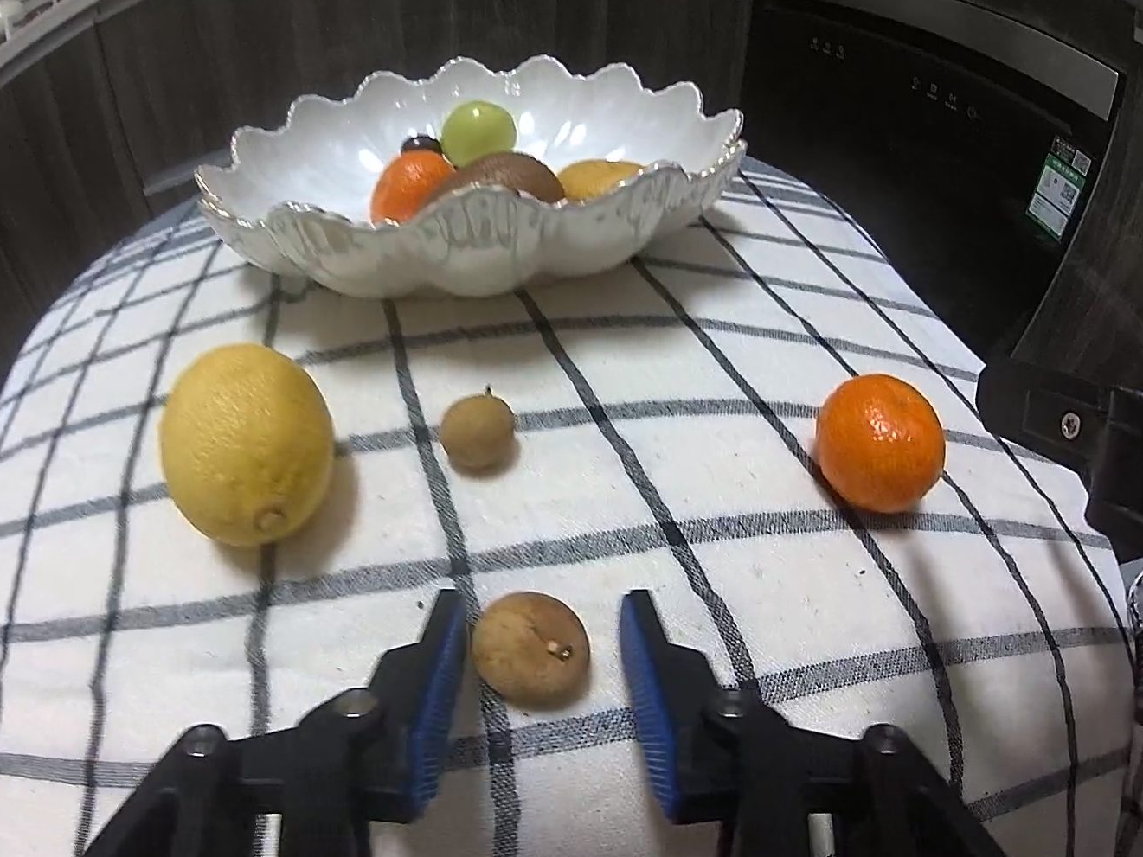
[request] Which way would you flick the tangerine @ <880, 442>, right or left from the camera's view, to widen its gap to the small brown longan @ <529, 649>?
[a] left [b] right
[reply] b
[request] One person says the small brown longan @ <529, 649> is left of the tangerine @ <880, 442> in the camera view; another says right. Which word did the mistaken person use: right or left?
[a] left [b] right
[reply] b
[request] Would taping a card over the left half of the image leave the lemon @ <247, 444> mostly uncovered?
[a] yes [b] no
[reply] b
